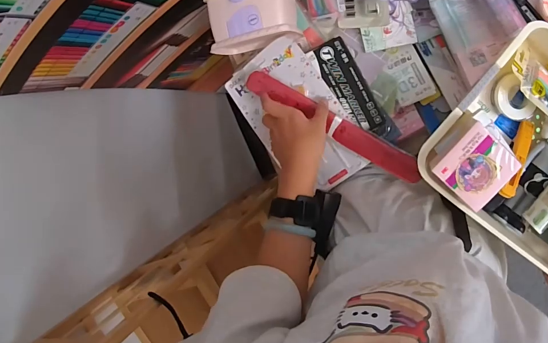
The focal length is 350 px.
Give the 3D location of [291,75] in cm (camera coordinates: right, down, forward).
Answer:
(2.5, -14.4, 51.8)

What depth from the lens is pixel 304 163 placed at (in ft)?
1.406

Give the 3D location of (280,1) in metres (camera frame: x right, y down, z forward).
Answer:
(0.002, -0.231, 0.445)

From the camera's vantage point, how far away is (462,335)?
197mm

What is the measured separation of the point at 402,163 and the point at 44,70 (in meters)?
0.611

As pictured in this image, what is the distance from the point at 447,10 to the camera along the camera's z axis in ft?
1.359

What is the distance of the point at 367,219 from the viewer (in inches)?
17.28

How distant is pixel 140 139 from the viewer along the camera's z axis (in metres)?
0.824

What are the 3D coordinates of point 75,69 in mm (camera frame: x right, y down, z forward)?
(-381, -175, 566)

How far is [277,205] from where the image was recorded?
1.323 ft

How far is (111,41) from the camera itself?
543 mm

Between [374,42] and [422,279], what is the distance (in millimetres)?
364

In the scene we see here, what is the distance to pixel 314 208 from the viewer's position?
0.425 m

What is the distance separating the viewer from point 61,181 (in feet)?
1.925
